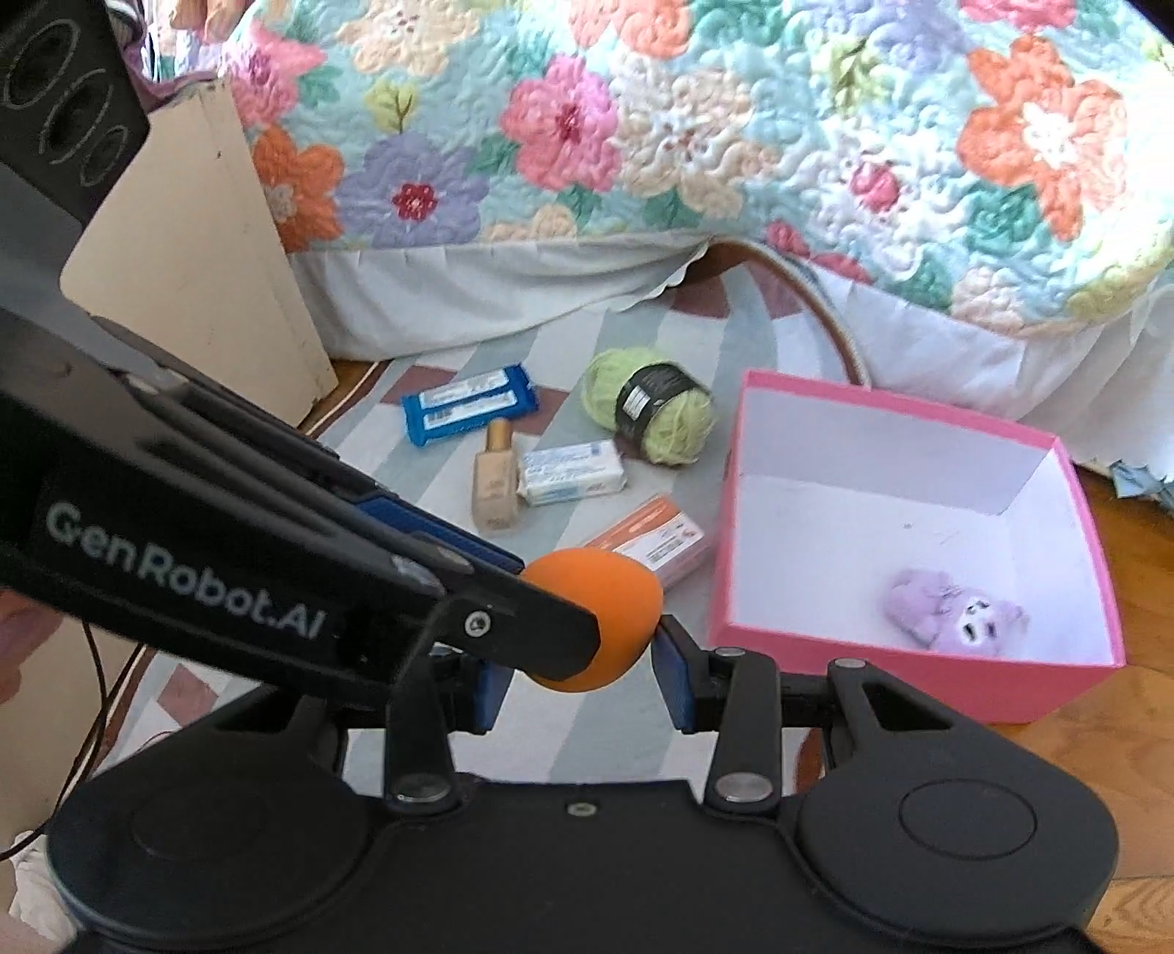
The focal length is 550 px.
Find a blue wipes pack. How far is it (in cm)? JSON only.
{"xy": [450, 409], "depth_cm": 51.8}
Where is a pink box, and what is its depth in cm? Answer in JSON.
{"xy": [850, 488], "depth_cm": 43.1}
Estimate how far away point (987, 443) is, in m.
0.345
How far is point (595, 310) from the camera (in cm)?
58.0
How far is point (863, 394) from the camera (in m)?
0.351
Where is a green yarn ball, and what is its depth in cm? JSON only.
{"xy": [674, 439], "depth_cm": 43.2}
